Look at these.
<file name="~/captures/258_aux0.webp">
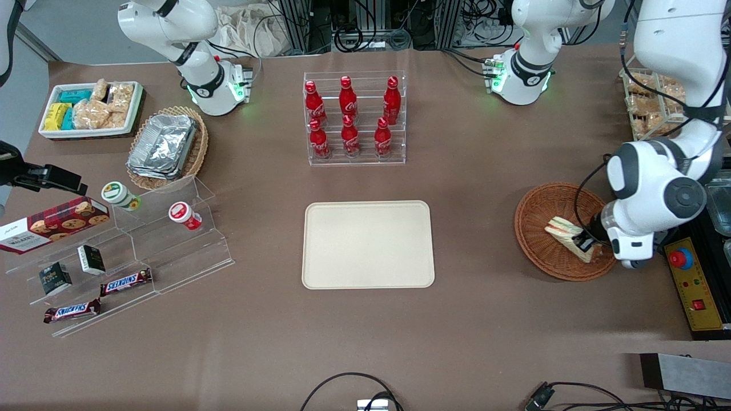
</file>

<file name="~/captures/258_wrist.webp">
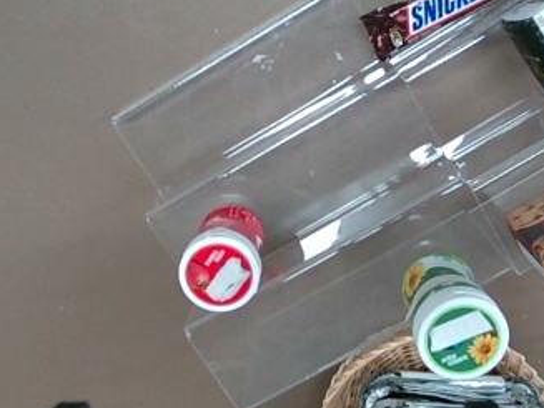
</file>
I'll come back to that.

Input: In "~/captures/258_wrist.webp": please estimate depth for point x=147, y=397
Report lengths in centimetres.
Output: 65.3 centimeters.
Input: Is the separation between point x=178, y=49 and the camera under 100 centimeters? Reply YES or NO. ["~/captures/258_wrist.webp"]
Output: YES.
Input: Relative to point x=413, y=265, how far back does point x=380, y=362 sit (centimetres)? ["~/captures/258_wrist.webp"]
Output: 17.1 centimeters.
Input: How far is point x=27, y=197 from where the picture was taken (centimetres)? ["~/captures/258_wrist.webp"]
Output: 60.6 centimeters.
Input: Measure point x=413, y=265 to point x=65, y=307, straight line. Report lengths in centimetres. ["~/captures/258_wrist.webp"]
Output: 35.4 centimeters.
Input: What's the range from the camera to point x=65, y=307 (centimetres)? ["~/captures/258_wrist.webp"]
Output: 63.2 centimeters.
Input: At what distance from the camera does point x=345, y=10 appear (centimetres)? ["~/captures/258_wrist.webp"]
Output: 54.2 centimeters.
